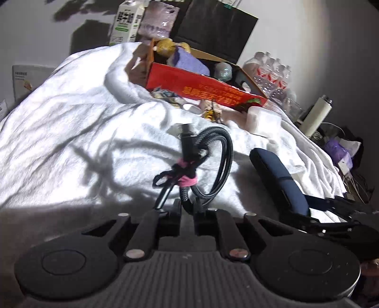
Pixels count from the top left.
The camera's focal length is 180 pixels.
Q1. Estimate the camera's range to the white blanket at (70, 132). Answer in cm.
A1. ~19.9 cm

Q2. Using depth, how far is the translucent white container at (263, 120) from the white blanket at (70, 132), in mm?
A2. ~370 mm

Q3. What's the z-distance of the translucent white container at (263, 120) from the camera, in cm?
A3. ~36.6 cm

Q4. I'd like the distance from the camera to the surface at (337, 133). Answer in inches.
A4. ~32.8 in

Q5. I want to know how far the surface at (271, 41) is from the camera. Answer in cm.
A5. ~59.0 cm

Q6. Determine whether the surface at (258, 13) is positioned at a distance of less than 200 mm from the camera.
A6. no

